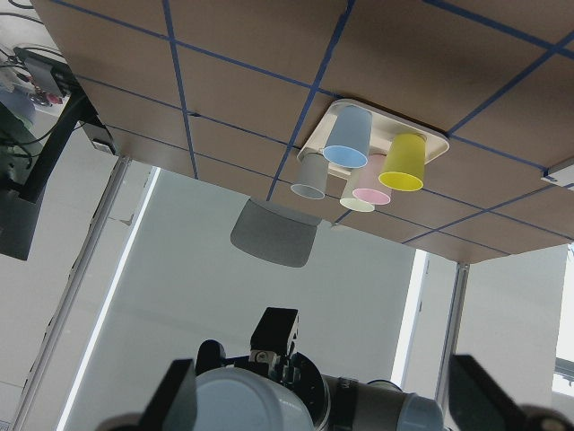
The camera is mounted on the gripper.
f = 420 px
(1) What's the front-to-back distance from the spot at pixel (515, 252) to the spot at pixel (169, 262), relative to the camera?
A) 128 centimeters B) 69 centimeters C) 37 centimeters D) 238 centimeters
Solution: A) 128 centimeters
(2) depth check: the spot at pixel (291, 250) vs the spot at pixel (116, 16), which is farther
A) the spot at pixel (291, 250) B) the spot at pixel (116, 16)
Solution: A) the spot at pixel (291, 250)
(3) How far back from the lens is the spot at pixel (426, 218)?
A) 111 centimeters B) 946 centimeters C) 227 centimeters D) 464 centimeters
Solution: A) 111 centimeters
